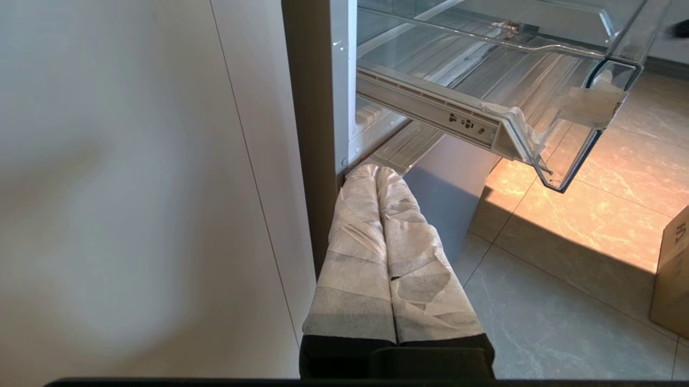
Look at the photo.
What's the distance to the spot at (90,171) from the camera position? I'd say 22.7 centimetres.
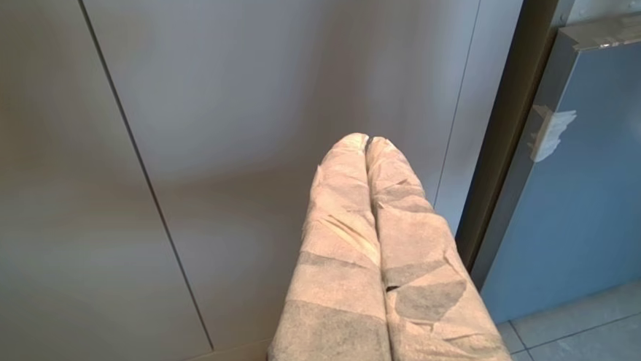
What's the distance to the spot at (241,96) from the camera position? I'd say 57.7 centimetres.
